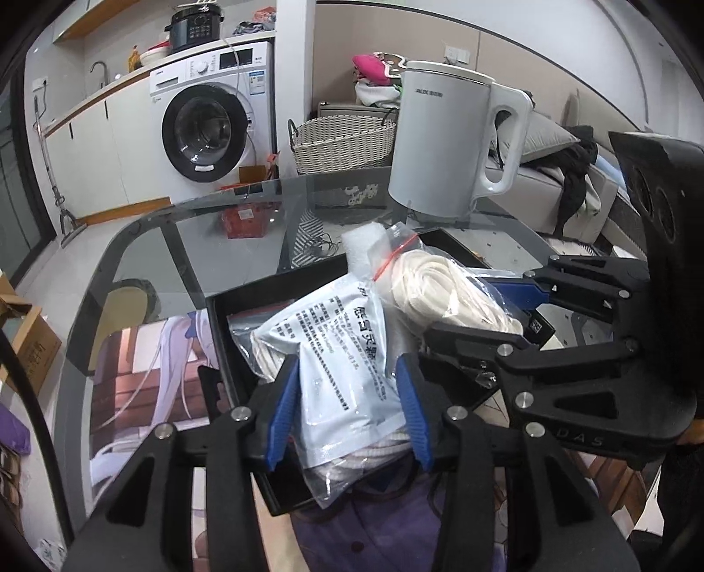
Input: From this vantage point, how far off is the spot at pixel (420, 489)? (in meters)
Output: It's roughly 0.131 m from the lens.
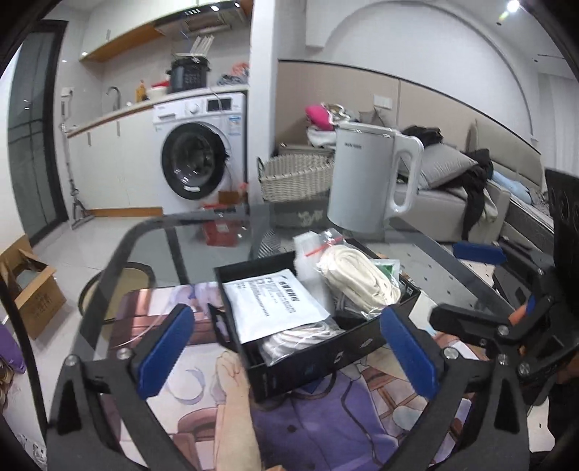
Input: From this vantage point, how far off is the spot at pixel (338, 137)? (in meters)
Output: It's roughly 0.418 m from the lens.
